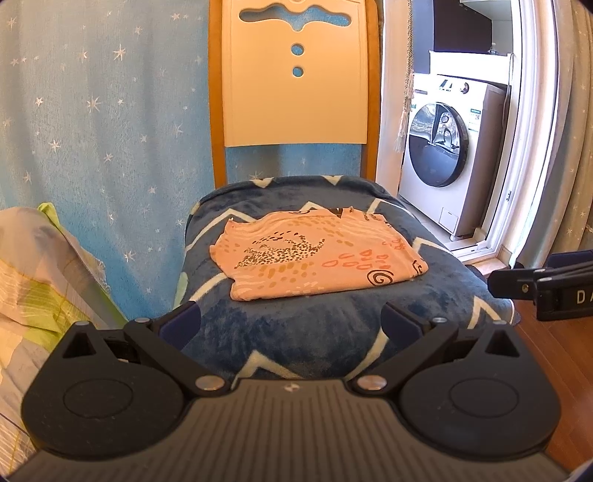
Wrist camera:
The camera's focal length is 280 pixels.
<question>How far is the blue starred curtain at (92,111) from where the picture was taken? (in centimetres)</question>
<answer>40.8 centimetres</answer>
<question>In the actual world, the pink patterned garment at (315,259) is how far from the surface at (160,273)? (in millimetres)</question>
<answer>479 millimetres</answer>
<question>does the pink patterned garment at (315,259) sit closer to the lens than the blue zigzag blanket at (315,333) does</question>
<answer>no</answer>
